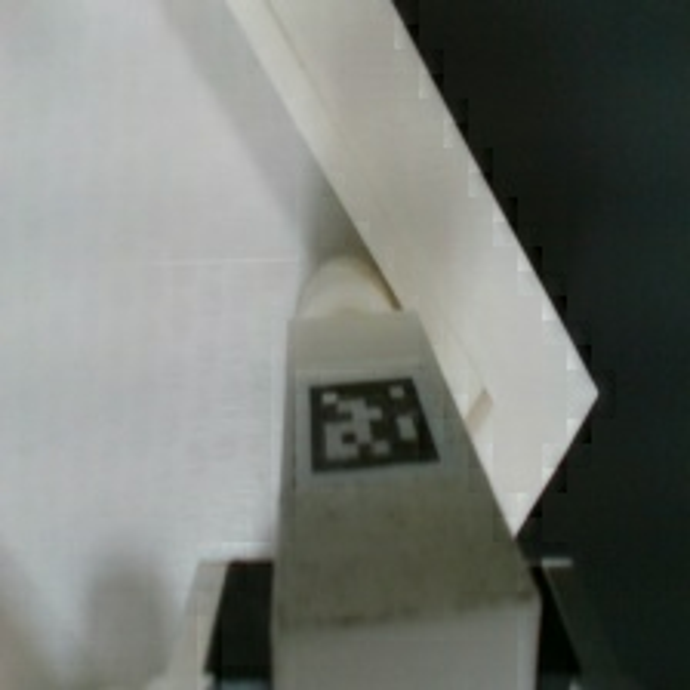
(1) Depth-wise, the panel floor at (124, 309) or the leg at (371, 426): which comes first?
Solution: The leg sits closer.
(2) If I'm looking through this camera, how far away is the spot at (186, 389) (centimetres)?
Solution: Looks like 15.2 centimetres.
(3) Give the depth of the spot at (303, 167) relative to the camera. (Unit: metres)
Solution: Around 0.143 metres.
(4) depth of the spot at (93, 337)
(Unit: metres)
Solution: Roughly 0.149 metres from the viewpoint.
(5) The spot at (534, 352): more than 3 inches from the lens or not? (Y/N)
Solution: Y
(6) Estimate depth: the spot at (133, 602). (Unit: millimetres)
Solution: It's 162 millimetres away.
